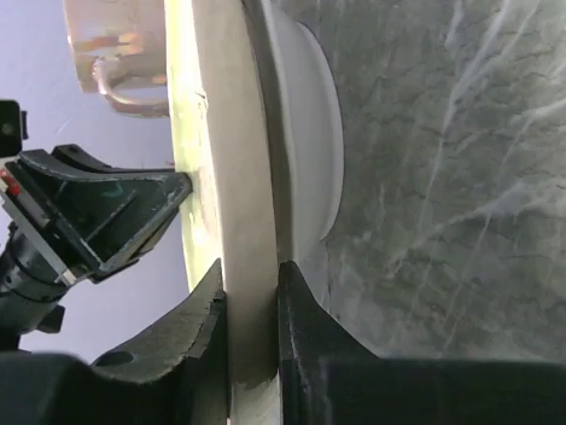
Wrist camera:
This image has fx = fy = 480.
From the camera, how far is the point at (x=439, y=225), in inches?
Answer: 5.8
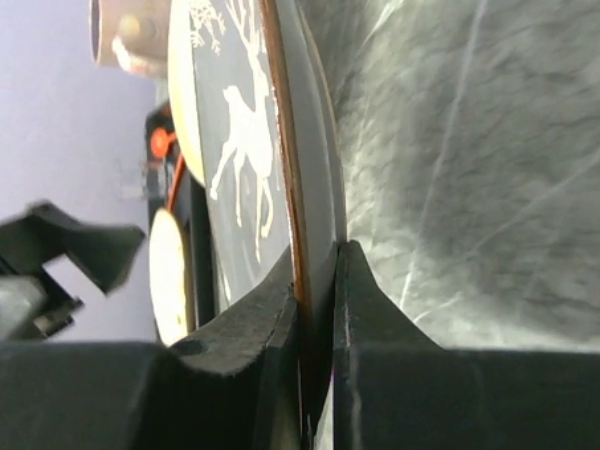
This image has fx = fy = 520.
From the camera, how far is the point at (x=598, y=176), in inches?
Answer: 7.3
